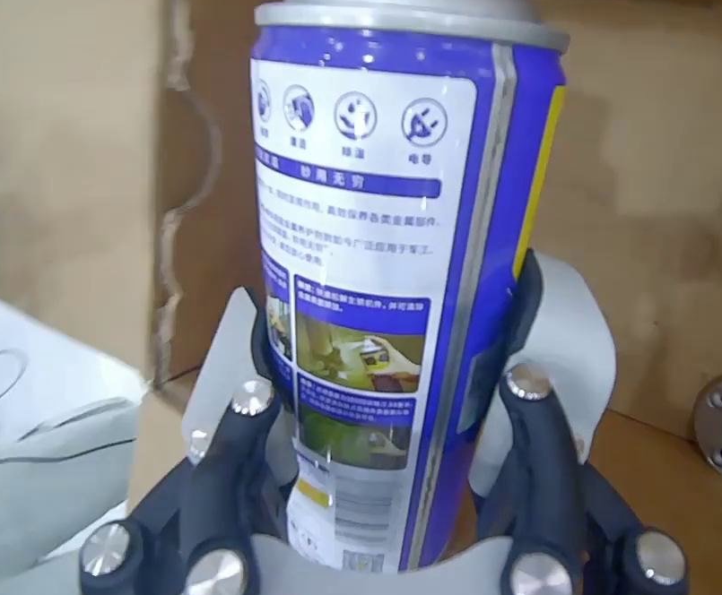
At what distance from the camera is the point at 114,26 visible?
0.163 meters

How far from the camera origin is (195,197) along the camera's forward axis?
0.655 ft

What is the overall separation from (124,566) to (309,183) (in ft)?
0.224

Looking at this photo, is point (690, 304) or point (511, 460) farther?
point (690, 304)

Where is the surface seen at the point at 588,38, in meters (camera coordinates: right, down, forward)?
(0.118, -0.136, 0.209)

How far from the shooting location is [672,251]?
0.213 m

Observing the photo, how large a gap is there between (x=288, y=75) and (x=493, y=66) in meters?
0.034

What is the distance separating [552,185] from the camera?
0.238 metres

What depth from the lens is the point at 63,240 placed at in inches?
8.46

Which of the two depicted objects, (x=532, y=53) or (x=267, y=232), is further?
(x=267, y=232)

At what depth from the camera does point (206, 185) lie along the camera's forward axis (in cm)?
20.1

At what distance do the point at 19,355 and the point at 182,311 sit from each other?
8.275 feet

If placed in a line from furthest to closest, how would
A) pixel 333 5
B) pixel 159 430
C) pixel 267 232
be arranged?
pixel 159 430 → pixel 267 232 → pixel 333 5

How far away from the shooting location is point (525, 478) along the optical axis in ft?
0.227

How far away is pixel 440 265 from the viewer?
0.081 meters

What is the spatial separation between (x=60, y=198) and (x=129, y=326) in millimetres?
67

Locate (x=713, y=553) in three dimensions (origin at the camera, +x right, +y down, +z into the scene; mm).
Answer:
(143, 105, 156)

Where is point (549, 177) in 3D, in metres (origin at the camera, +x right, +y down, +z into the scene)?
(0.107, -0.068, 0.238)

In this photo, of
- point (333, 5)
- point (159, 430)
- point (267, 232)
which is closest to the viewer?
point (333, 5)

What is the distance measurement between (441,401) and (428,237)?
41 millimetres

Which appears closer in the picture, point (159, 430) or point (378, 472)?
point (378, 472)

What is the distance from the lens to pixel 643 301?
0.745 feet

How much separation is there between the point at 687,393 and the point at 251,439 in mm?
253
